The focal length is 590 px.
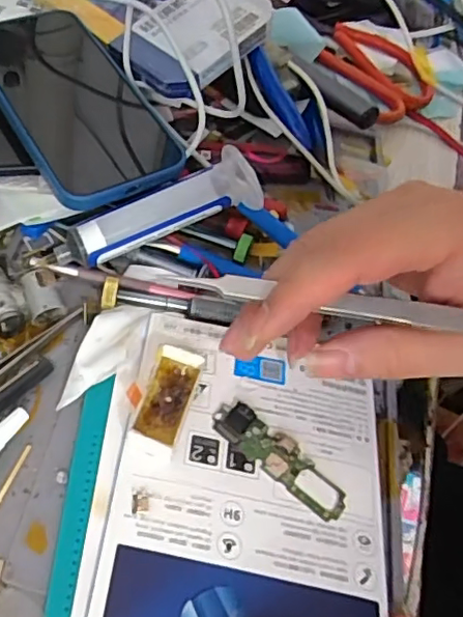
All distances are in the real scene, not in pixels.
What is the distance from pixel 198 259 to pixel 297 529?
149mm

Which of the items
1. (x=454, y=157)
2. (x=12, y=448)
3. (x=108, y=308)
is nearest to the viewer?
(x=12, y=448)

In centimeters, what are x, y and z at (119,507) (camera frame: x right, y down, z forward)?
(-4.8, 8.3, 25.2)

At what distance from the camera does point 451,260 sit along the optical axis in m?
0.238

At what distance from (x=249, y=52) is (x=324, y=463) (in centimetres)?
26.3

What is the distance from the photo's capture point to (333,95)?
42.4 cm

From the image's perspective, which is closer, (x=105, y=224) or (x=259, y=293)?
(x=259, y=293)

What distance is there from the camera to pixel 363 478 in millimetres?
282

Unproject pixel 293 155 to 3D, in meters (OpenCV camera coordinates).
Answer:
(0.041, -0.107, 0.408)

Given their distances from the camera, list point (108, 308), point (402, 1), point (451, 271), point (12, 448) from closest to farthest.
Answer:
point (451, 271) → point (12, 448) → point (108, 308) → point (402, 1)

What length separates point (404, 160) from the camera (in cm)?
45.5

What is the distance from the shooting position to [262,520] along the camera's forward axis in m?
0.261

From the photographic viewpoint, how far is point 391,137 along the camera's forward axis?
0.469 meters

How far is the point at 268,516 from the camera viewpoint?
0.861 feet

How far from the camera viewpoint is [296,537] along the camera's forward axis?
0.853ft

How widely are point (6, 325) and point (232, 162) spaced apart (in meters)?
0.156

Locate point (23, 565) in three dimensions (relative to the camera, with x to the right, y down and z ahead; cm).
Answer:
(-8.6, 10.5, 24.1)

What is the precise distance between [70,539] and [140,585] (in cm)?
3.4

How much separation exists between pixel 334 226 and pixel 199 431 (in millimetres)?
110

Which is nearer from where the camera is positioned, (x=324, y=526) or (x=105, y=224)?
(x=324, y=526)

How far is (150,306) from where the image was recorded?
0.315 meters

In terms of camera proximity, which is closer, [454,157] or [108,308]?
[108,308]

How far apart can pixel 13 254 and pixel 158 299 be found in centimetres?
9.1
